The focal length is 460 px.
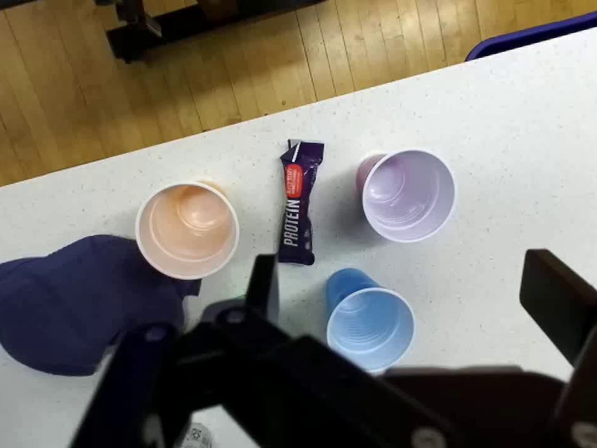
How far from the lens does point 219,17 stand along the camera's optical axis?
119.3 centimetres

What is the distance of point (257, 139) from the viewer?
0.518m

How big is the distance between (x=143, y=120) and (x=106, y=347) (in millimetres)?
1000

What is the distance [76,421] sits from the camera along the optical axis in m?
0.576

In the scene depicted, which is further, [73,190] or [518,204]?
[518,204]

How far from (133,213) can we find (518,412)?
49.8 centimetres

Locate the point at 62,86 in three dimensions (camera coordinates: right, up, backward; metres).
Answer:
(-0.670, 0.390, -1.322)

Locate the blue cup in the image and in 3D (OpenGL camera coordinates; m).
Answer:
[369,326], at (0.081, -0.117, -0.518)

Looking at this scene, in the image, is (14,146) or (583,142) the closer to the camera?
(583,142)

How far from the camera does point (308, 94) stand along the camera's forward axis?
4.536 feet

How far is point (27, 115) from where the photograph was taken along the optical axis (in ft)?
4.377

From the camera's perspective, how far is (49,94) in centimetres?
132.6

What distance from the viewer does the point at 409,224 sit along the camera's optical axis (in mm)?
479

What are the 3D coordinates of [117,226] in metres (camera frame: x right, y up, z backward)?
(-0.206, -0.003, -0.526)

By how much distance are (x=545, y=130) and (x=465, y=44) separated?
97.6cm

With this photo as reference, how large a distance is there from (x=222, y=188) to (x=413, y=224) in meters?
0.218

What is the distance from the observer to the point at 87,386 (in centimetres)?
56.7

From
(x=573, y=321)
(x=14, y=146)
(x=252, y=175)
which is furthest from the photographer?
(x=14, y=146)
